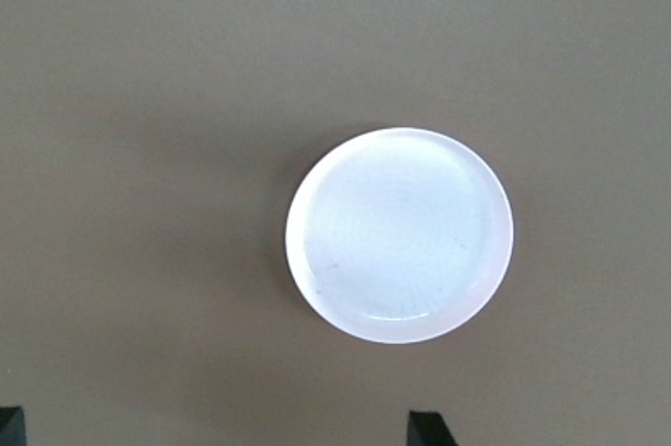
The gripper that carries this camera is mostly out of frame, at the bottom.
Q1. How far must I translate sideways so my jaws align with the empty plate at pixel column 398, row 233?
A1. right: 12 centimetres

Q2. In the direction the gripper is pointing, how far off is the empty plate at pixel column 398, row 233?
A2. around 38 centimetres

